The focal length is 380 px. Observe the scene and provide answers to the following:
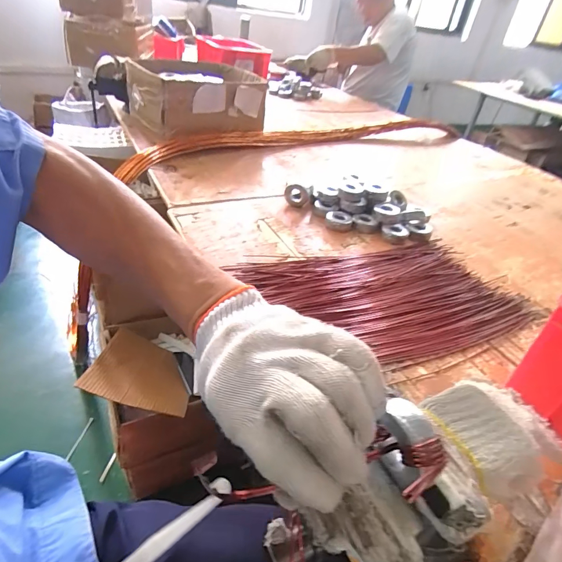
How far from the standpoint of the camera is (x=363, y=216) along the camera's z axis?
767mm

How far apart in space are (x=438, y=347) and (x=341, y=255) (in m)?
0.23

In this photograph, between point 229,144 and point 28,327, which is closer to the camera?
point 229,144

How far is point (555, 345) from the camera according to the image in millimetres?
407

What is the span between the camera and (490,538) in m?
0.34

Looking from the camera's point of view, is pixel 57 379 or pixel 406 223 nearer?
pixel 406 223

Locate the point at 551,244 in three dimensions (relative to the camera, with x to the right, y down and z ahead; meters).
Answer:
(0.562, -0.077, 0.810)

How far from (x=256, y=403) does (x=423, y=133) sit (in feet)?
4.65

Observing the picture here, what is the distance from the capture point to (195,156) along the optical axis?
38.17 inches

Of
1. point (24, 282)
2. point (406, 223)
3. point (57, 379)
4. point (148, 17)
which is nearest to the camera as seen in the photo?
point (406, 223)

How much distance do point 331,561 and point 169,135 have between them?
1208mm

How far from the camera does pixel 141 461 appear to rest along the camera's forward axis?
2.917 feet

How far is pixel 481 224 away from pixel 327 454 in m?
0.81

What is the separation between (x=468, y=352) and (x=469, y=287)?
0.15 m

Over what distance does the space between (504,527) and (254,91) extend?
3.334 feet

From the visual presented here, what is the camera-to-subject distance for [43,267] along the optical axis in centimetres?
201.7

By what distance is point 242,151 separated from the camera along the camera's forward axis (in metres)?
1.06

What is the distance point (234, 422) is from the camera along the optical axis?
211mm

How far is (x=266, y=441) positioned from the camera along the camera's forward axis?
203mm

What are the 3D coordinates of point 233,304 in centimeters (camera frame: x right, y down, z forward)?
(-3.7, 1.8, 29.0)

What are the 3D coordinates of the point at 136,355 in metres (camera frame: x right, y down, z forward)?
(-0.383, 0.197, 0.999)

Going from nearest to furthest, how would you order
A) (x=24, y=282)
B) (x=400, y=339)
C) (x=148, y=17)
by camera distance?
(x=400, y=339)
(x=24, y=282)
(x=148, y=17)

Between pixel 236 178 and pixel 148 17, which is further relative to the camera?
pixel 148 17
